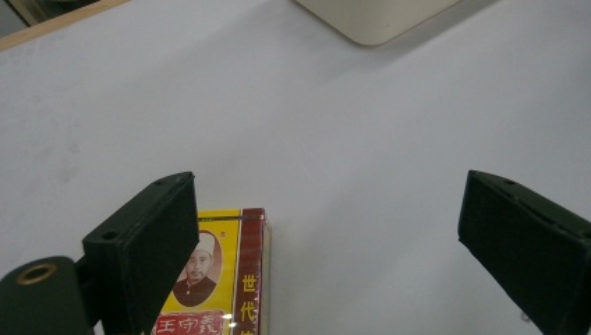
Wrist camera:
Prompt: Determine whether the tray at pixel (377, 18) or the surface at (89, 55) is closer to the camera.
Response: The tray at pixel (377, 18)

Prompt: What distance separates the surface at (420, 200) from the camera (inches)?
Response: 6.7 inches

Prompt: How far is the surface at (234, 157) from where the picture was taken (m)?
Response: 0.194 meters

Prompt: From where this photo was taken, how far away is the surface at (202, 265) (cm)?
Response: 13.4 centimeters

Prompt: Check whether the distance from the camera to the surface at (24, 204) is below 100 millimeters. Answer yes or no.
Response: No

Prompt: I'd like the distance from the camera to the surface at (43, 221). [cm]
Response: 17.7 centimeters

